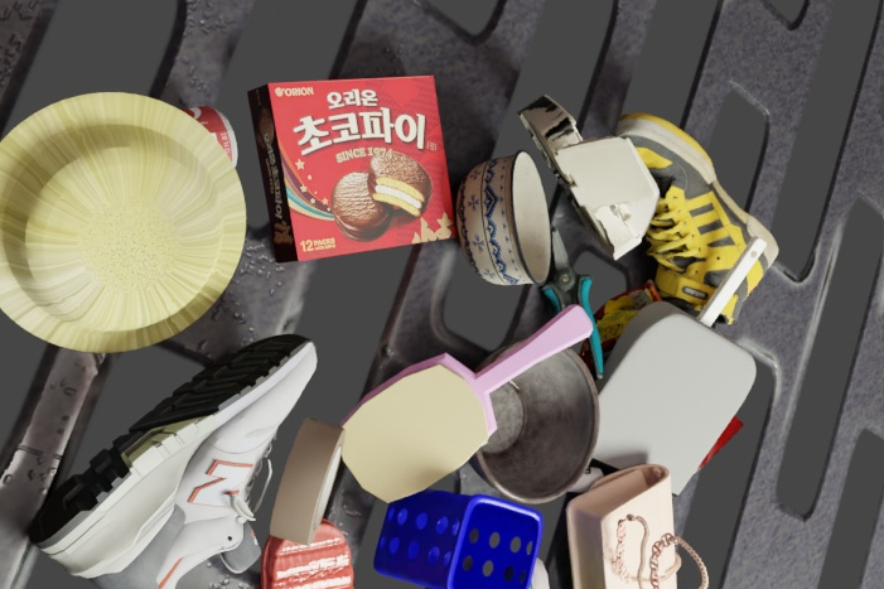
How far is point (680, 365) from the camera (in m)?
1.091
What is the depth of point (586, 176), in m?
0.966
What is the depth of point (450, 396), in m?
0.909
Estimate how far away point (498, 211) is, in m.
0.966
